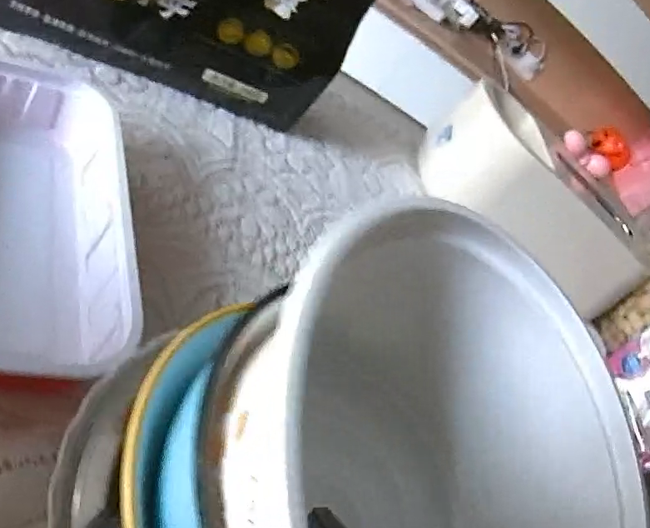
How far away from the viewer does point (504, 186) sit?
500mm

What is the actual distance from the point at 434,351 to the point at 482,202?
345mm

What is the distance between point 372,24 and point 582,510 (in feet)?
5.398

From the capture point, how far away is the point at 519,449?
0.624ft

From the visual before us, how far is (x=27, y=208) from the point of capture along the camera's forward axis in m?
0.270

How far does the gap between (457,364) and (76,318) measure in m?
0.158

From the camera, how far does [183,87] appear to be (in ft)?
1.312

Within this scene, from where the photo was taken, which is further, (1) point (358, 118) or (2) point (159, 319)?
(1) point (358, 118)

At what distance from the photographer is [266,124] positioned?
0.447 m

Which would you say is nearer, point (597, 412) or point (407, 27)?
point (597, 412)

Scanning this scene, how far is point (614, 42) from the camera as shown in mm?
1642

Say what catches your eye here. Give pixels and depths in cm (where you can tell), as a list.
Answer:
- steel bowl [91,456]
- white tub [490,156]: 49.2 cm
- white bowl [457,390]: 19.7 cm

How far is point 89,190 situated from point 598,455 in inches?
9.57

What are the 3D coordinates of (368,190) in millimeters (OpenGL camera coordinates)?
(34, 58, -485)

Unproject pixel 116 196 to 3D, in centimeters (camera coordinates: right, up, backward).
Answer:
(-9.0, 3.1, -26.1)

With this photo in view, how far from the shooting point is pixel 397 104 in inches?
72.04

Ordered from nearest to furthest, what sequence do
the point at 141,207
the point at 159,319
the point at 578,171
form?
the point at 159,319 < the point at 141,207 < the point at 578,171

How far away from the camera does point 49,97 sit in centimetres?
29.2
